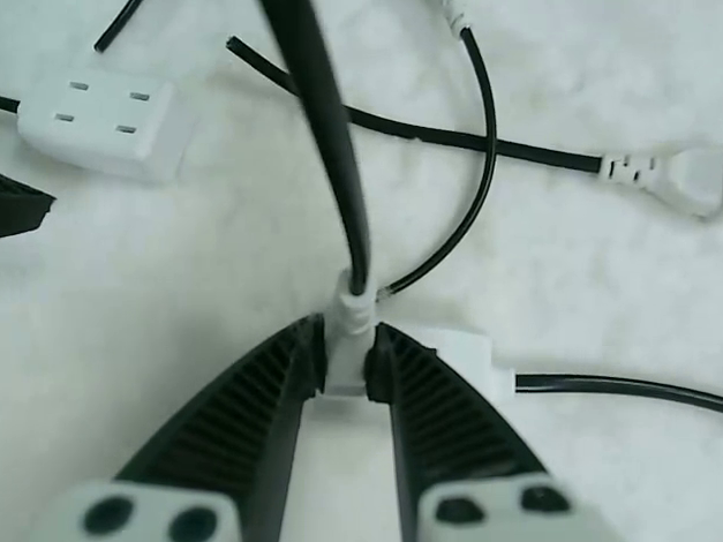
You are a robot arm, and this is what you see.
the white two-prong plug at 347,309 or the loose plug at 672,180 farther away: loose plug
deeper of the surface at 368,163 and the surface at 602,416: surface at 368,163
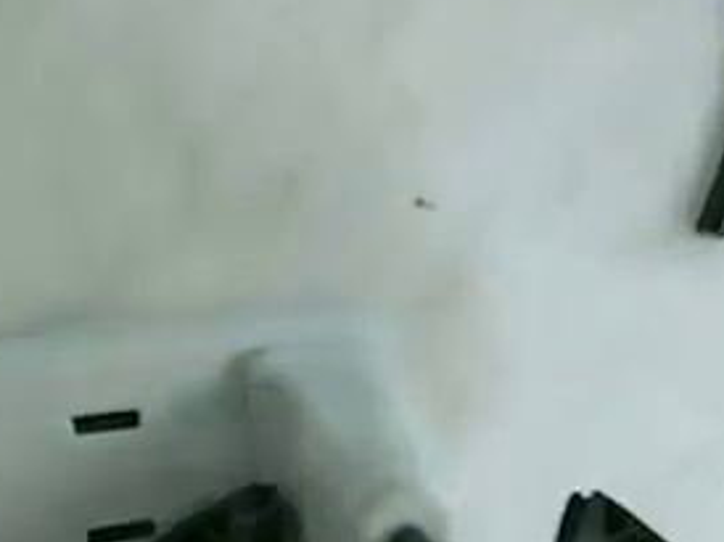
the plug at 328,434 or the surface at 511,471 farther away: surface at 511,471
